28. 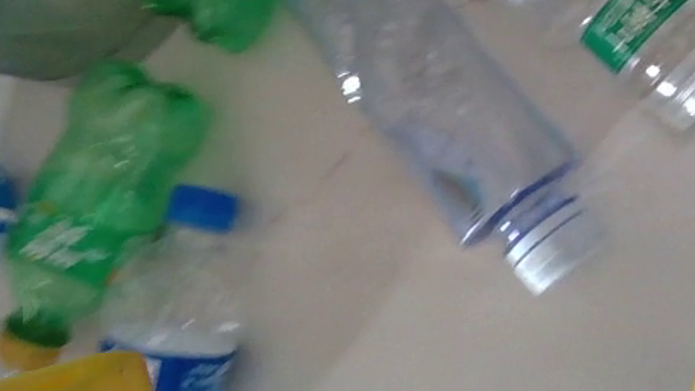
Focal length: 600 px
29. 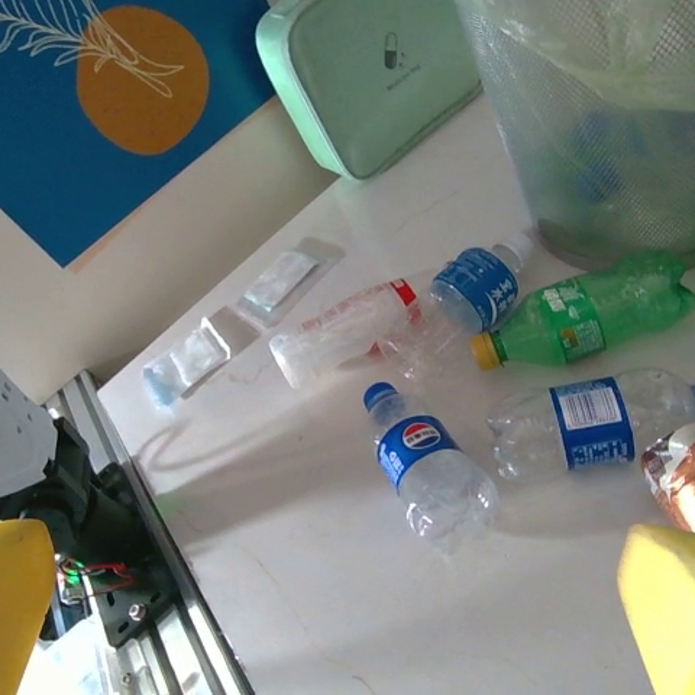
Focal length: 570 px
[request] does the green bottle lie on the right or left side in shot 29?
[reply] right
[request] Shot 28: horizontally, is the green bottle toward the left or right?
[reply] left
